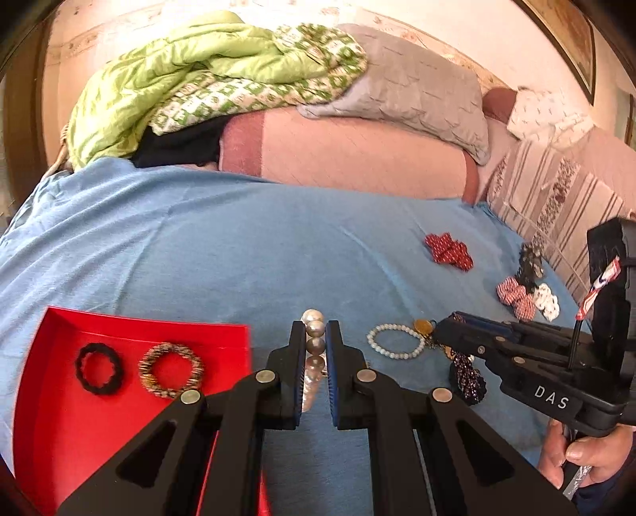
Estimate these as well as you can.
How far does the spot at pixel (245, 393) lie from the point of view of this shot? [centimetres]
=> 7.0 centimetres.
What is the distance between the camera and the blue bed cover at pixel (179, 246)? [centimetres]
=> 30.2 centimetres.
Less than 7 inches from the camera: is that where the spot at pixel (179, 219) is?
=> No.
